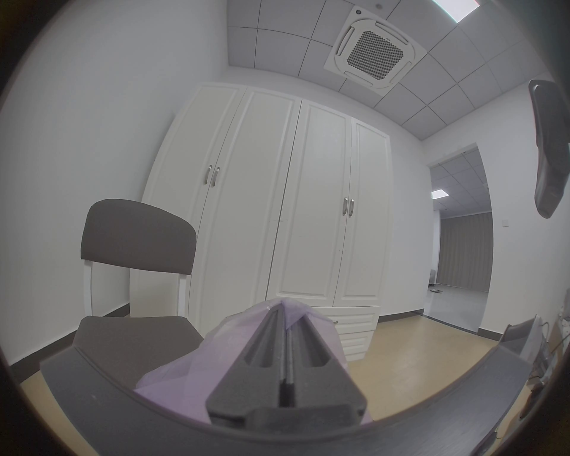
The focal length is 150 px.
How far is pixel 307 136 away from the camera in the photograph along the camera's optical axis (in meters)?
0.87

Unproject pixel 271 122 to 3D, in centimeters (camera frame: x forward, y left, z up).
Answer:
(83.5, 8.0, 65.5)

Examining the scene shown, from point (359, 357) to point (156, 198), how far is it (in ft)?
5.46

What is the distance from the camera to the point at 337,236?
0.86 metres

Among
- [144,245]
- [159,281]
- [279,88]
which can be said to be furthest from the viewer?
[279,88]

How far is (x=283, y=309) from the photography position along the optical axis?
0.266 feet

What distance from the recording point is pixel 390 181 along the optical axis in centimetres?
97.5

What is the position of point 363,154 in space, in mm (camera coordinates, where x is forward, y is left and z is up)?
(946, -554, 524)

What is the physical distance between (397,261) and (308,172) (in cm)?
161.6

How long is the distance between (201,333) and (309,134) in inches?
52.50

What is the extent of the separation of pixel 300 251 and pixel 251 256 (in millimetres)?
256

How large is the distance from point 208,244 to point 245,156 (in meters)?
0.51

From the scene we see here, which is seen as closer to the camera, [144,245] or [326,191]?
[144,245]

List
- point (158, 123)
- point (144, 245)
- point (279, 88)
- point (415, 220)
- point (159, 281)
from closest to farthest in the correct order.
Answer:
point (144, 245)
point (159, 281)
point (158, 123)
point (279, 88)
point (415, 220)

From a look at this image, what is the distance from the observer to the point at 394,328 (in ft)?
4.33

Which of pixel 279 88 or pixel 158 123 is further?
pixel 279 88

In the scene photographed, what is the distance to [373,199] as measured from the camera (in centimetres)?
93.0

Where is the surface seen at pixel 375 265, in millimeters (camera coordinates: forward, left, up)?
(900, -590, -240)

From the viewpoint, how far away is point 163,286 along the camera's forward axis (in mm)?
658

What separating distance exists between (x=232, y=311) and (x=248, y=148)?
88.8 centimetres

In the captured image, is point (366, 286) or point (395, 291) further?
point (395, 291)

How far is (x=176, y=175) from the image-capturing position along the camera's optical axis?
0.71 m

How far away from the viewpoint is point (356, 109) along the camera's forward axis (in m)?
1.65
